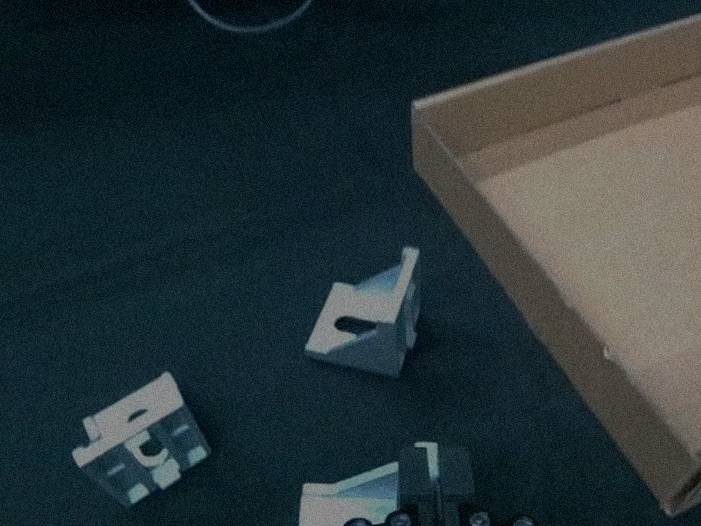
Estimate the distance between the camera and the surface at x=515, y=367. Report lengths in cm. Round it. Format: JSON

{"value_cm": 24}

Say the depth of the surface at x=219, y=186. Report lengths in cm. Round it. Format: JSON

{"value_cm": 32}

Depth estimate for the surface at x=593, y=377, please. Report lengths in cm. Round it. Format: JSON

{"value_cm": 22}

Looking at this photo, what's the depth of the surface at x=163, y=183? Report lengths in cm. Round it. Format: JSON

{"value_cm": 33}

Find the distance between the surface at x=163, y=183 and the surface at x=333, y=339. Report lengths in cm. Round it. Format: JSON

{"value_cm": 14}

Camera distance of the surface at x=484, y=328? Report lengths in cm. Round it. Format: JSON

{"value_cm": 26}

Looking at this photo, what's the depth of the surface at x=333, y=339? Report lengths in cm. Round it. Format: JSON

{"value_cm": 25}

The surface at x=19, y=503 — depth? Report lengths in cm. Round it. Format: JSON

{"value_cm": 22}

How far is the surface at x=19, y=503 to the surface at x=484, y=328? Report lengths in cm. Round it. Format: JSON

{"value_cm": 18}

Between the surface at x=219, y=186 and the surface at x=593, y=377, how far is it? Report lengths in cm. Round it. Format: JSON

{"value_cm": 20}

